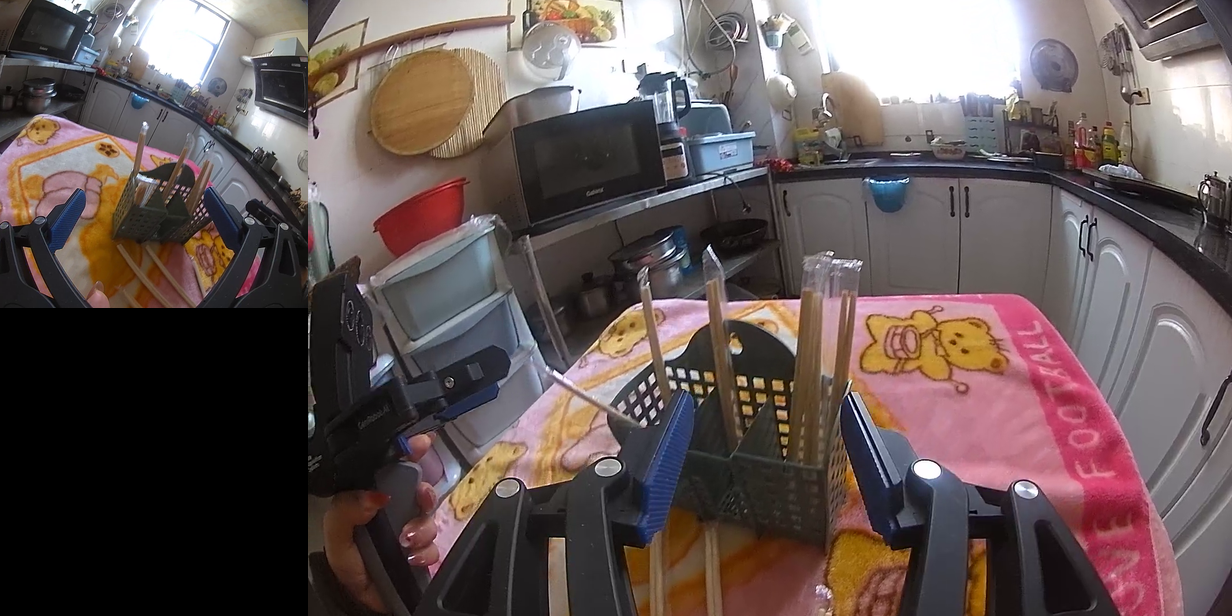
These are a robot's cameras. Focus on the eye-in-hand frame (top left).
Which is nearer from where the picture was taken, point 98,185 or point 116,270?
point 116,270

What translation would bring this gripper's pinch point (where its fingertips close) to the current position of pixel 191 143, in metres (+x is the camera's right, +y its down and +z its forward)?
(0.077, -0.051, 0.122)

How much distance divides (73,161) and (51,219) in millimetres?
343

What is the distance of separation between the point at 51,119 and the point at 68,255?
477mm

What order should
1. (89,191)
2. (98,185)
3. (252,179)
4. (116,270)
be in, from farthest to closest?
(252,179) → (98,185) → (89,191) → (116,270)

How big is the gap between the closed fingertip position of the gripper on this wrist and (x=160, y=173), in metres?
0.142

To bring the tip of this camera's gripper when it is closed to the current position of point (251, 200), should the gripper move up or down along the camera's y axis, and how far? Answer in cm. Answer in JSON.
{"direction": "down", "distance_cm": 3.3}

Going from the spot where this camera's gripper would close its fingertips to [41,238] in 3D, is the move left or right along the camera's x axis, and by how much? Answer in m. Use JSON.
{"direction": "left", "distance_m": 0.042}

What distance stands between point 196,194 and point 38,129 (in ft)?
1.693

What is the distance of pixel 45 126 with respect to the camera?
404 millimetres

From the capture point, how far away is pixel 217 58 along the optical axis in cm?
172.7

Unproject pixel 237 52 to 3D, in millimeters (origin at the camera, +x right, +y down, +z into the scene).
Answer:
(1396, -1617, 1657)

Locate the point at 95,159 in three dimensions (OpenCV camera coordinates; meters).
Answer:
(-0.175, 0.019, 0.416)

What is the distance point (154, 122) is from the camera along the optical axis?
5.143 ft

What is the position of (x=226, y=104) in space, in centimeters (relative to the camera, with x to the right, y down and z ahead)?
(114.8, -75.8, 199.3)

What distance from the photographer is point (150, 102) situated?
4.801 ft

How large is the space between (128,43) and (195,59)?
1.012 meters

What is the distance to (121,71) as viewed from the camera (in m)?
1.547

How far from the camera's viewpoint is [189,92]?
191.8cm

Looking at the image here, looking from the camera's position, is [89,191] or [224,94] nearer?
[89,191]

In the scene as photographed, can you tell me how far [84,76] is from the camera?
1280 mm

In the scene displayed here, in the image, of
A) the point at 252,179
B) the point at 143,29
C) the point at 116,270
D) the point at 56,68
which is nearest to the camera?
the point at 116,270

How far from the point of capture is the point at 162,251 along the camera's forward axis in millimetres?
256

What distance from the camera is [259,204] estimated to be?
15.6cm

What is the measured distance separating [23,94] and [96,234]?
90.7 centimetres

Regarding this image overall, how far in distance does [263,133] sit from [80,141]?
5.461 ft
